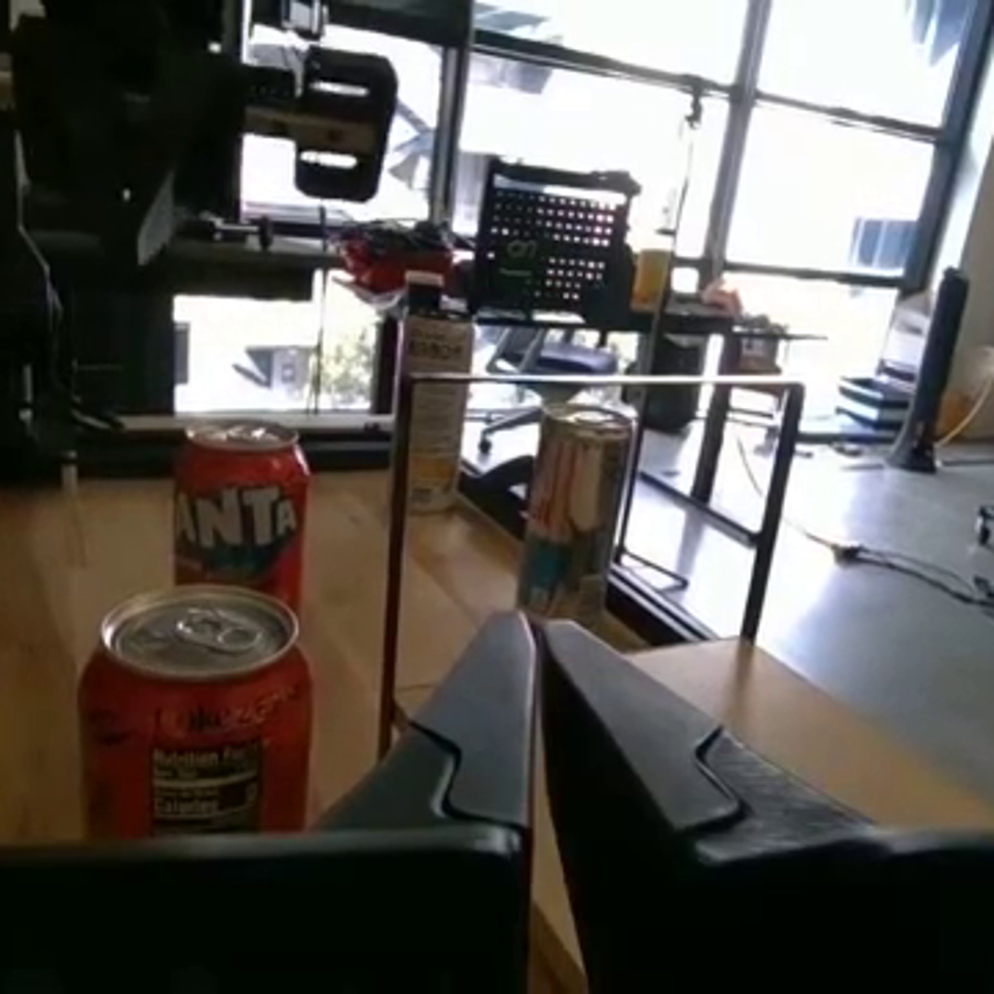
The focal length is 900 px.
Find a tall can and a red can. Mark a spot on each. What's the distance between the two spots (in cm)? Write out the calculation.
Tall can: at (583, 437), depth ≈ 48.8 cm
Red can: at (241, 470), depth ≈ 41.6 cm
Gap in the image plane ≈ 16.9 cm
Depth gap = 48.8 - 41.6 = 7.2 cm
Distance = √(gap in the image plane² + depth gap²) = √(16.9² + 7.2²) = 18.4 cm
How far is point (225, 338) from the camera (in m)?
3.048
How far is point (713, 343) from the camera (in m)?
3.477
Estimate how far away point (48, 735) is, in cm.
39.6
